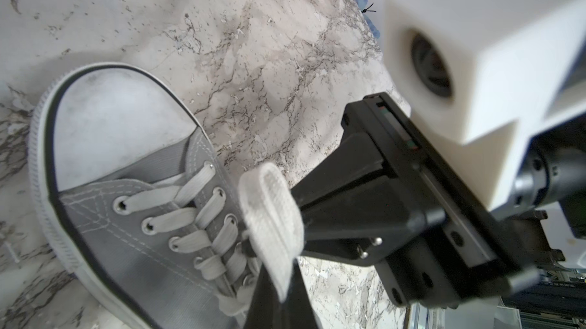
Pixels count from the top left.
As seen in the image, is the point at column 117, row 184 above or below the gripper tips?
Above.
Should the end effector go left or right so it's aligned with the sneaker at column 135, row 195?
Left.
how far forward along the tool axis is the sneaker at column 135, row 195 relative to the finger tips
Roughly 2.2cm.
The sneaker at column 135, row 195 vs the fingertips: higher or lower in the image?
Higher.
